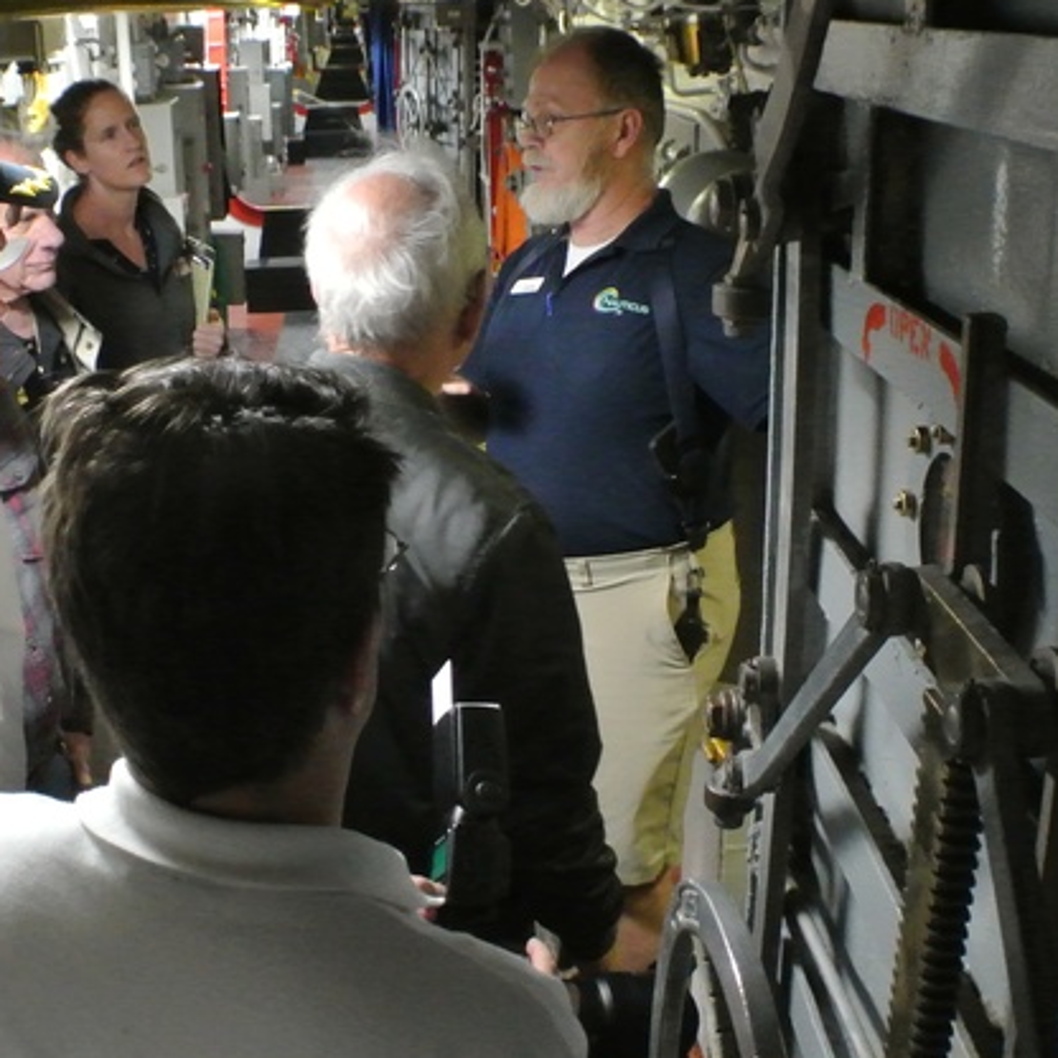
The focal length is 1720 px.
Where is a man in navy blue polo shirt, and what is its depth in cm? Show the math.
Position in the image: (624, 433)
Edges: (593, 29), (647, 960)
Apparent span = sqrt((647 - 593)^2 + (960 - 29)^2) = 933 px
True span: about 139.5 cm
Distance = focal length * true span / apparent span = 1720 * 139.5 / 933 = 257.2 cm
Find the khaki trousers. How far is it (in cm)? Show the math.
Position in the image: (652, 687)
Edges: (634, 886), (659, 550)
Apparent span = sqrt((659 - 634)^2 + (886 - 550)^2) = 337 px
True span: about 51.4 cm
Distance = focal length * true span / apparent span = 1720 * 51.4 / 337 = 262.3 cm
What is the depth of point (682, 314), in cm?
247.7
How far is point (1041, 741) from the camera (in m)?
1.20
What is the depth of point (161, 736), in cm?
107.7
